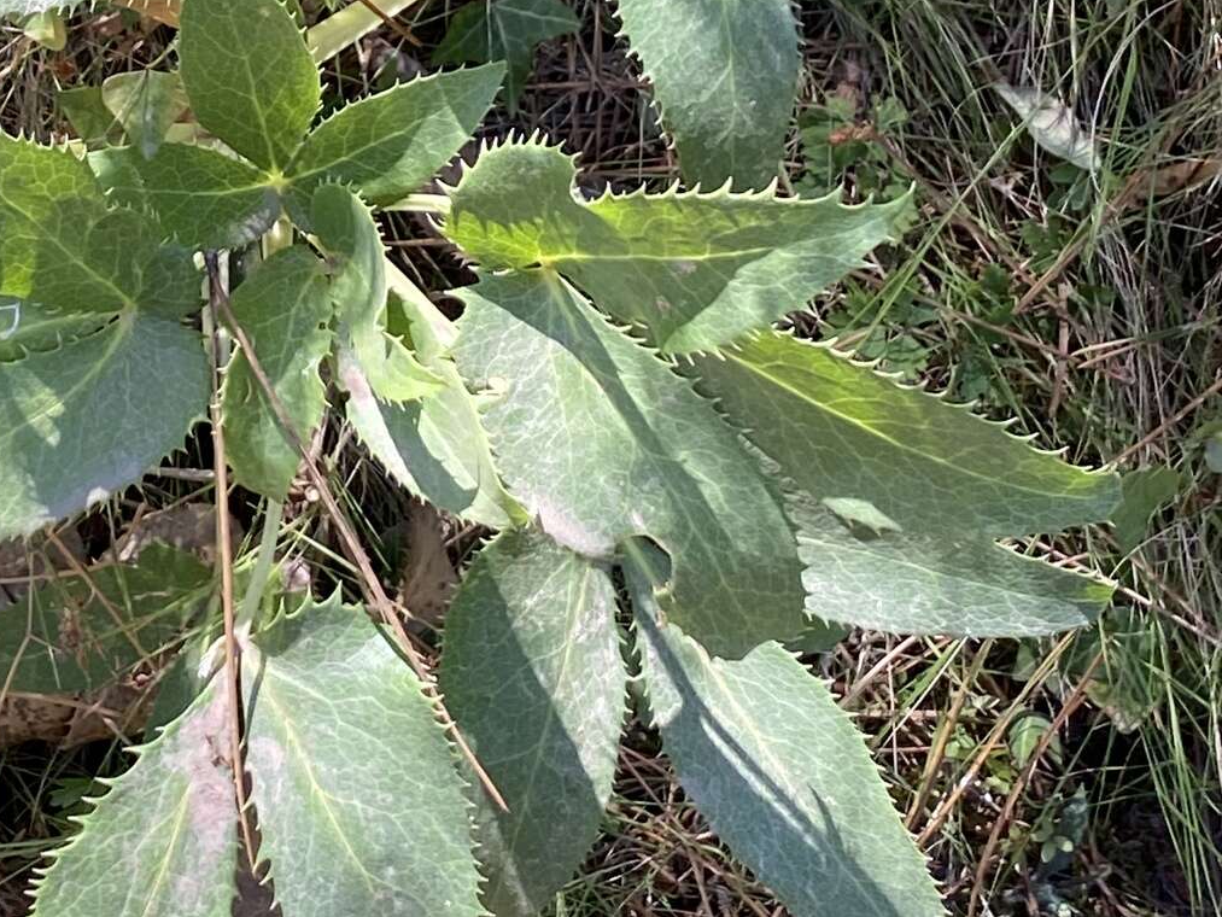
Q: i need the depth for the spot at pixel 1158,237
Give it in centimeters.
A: 85.7cm from the camera.
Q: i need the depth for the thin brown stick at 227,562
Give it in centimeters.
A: 68.3cm from the camera.
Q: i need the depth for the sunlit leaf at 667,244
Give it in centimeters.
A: 64.2cm from the camera.
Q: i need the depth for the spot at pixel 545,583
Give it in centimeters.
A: 71.1cm from the camera.
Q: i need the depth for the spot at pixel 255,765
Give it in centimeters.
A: 67.5cm from the camera.
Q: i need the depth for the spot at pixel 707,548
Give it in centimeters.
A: 64.6cm from the camera.
